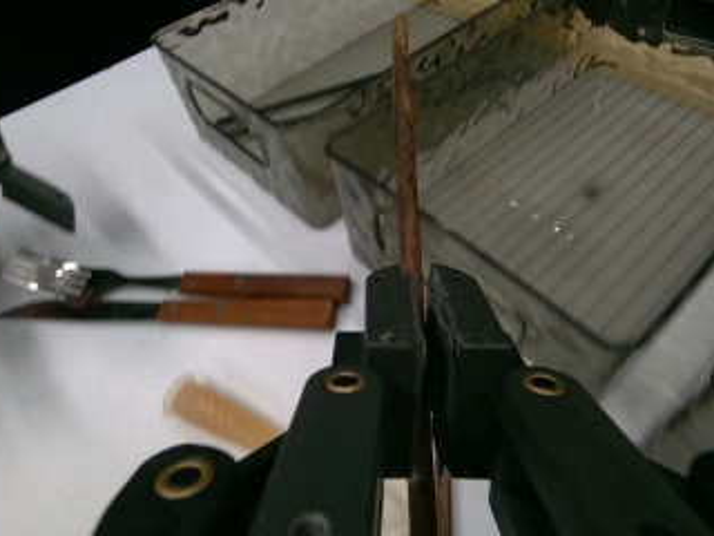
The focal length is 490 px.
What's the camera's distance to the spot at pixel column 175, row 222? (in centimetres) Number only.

31.9

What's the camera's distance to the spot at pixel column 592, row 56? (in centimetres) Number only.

35.3

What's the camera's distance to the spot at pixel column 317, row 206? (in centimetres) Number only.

28.2

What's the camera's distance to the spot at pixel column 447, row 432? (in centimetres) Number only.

7.5

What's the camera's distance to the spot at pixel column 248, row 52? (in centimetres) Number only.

36.3

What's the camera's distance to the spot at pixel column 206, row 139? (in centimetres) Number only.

36.0

